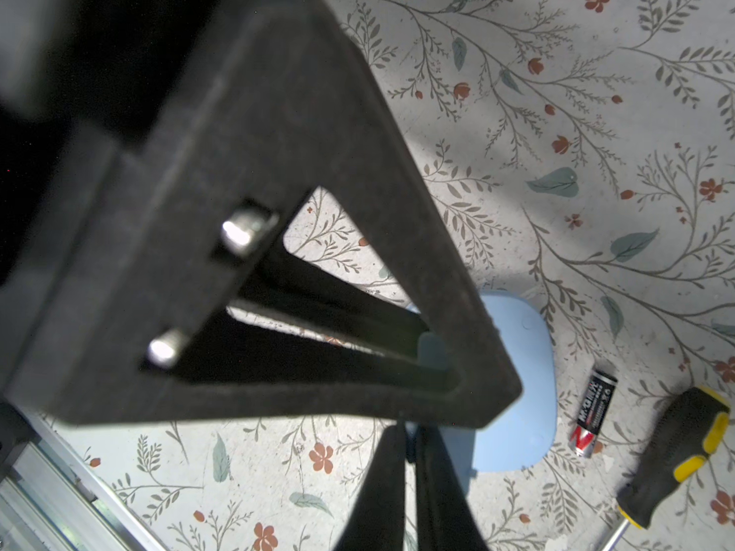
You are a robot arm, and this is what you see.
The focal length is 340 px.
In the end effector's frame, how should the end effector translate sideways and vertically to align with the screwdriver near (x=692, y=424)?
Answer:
15.3 centimeters right / 7.5 centimeters down
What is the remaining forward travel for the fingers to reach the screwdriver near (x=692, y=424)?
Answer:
around 6.4 centimeters
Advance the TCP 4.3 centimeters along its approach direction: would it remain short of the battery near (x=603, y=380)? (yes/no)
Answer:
yes
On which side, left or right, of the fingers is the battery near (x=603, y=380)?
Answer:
right
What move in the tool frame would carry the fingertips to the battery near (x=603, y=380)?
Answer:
11.3 centimeters right / 6.7 centimeters down / 8.6 centimeters forward
